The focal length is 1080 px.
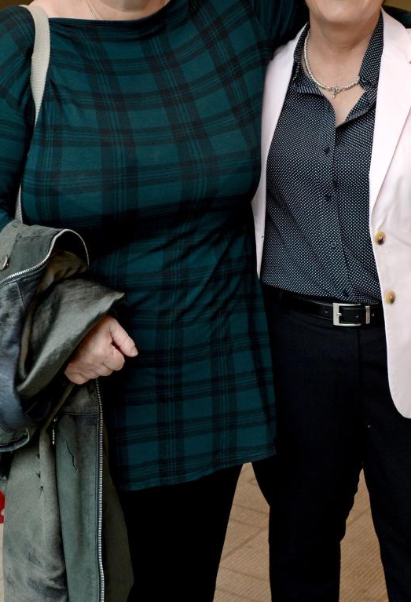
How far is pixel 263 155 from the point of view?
1.94 metres

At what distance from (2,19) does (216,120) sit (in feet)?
1.28

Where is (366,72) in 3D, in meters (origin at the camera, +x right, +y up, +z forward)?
(0.29, 0.41, 1.90)

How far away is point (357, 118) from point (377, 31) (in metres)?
0.19

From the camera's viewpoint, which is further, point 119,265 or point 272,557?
point 272,557

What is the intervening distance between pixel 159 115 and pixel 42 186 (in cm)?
23

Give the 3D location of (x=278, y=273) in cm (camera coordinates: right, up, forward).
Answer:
(14, 5, 199)

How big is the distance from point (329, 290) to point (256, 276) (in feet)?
0.48

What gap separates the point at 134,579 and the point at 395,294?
2.36 feet

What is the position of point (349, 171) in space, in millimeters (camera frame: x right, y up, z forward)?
(251, 226, 1872)

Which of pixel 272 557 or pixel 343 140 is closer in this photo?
pixel 343 140

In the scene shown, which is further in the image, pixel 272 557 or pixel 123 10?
pixel 272 557

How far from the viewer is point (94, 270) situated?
1827mm

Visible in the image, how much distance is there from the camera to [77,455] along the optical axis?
1.79 m

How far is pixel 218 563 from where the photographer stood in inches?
83.7

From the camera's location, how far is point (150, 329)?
187 centimetres

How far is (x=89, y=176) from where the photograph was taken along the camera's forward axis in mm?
1738

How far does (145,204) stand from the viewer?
1.78 metres

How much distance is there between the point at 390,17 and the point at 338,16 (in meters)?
0.19

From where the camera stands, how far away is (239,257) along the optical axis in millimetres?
1944

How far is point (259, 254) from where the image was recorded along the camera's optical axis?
6.55 feet
